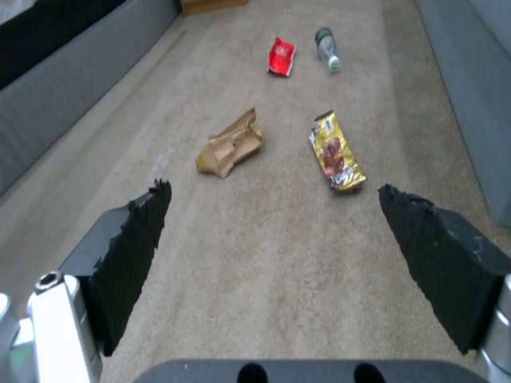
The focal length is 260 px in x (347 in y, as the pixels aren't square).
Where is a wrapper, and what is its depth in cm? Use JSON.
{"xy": [336, 152], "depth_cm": 59.3}
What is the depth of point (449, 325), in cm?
8.6
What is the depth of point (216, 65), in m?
1.053
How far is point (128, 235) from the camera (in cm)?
8.4
